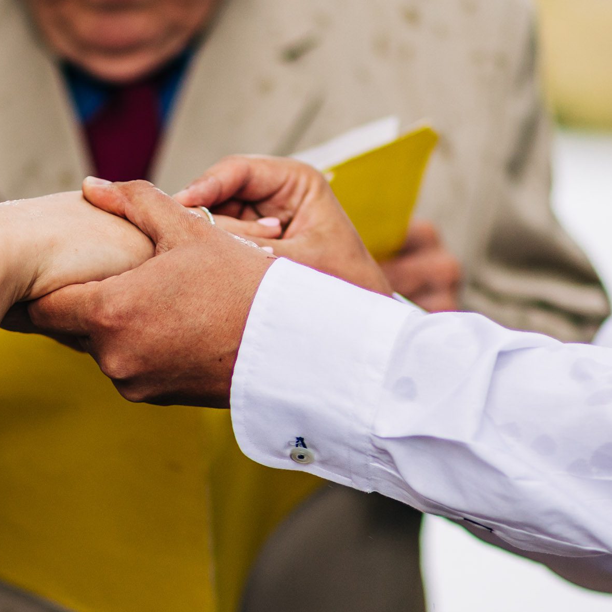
So how far away from us is the open book in this picture? Use millimeters. Roughly is fine. Tell me briefly. Answer: Approximately 1071 millimeters.
In this picture, how far from the camera is the white page at <352, 143>? Use millimeters. Roughly is fine. Answer in a sentence. Answer: The camera is 1111 millimeters from the white page at <352, 143>.
What's the camera's distance to the suit sleeve at <525, 216>? Use millimeters. Roughly is fine. Tell me briefly. Answer: Maybe 1279 millimeters.
Depth ordering question: the white dress shirt sleeve at <489, 420> in front of the burgundy tie relative to the camera? Answer: yes
Nearer to camera: the shirt cuff at <312, 373>, or point <193, 22>? Tell me briefly. Answer: Going with the shirt cuff at <312, 373>.
What depth would a depth sensor at the camera report for point <522, 227>? Use millimeters. Roughly is fine. Tell me briefly. Answer: Looks like 1279 millimeters.
